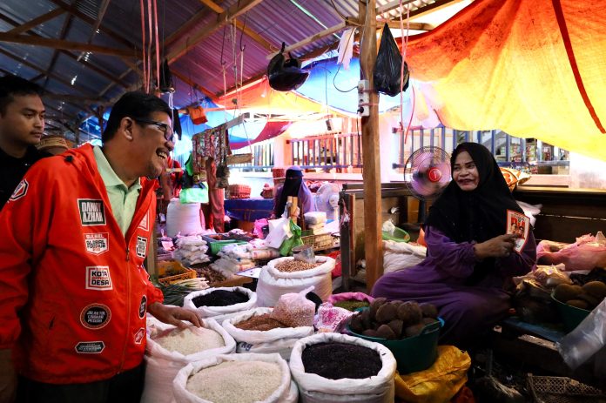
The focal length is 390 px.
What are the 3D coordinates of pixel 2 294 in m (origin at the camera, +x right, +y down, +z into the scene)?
(-1.07, 0.33, 1.39)

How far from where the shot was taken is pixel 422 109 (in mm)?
5102

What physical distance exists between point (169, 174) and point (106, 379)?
21.6 feet

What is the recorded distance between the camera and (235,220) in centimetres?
983

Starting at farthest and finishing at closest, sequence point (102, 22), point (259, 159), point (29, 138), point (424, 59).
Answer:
point (259, 159), point (102, 22), point (424, 59), point (29, 138)

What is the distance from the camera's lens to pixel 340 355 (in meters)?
1.78

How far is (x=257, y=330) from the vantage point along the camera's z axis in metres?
2.12

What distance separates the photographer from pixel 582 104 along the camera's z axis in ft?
10.9

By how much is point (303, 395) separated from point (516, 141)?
991 cm

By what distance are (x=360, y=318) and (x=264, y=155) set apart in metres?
12.0

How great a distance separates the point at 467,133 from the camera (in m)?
7.42

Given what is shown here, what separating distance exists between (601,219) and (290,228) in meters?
3.50

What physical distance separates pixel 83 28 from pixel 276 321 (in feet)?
32.2

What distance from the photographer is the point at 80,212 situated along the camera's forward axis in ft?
4.99

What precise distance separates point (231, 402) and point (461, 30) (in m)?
3.94

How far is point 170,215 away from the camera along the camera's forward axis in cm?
783

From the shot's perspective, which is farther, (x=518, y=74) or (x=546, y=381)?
(x=518, y=74)

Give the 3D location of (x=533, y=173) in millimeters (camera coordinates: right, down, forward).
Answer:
(3372, -408, 5742)

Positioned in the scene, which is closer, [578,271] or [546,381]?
[546,381]

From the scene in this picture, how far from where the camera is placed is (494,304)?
9.16ft

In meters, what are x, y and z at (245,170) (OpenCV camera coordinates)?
(-2.24, -1.23, 15.39)

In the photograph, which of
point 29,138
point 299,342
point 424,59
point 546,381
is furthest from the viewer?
point 424,59

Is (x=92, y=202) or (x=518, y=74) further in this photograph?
(x=518, y=74)
